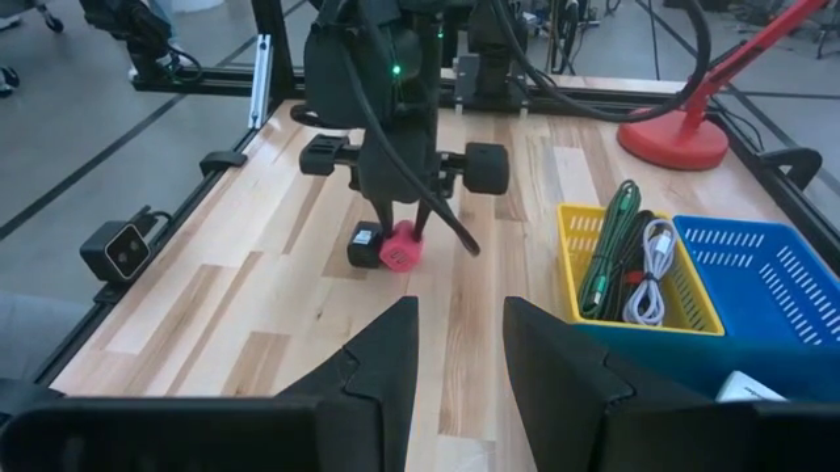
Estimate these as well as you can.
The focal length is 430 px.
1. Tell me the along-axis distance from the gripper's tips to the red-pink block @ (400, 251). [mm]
297 mm
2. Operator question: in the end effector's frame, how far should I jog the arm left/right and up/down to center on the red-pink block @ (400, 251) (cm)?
3.1 cm left, 10.5 cm down
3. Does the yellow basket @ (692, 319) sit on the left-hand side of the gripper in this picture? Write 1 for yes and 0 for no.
0
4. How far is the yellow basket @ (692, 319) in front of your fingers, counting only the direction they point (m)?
0.212 m
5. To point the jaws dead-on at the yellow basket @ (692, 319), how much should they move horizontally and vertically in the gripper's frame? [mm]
214 mm right, 131 mm down
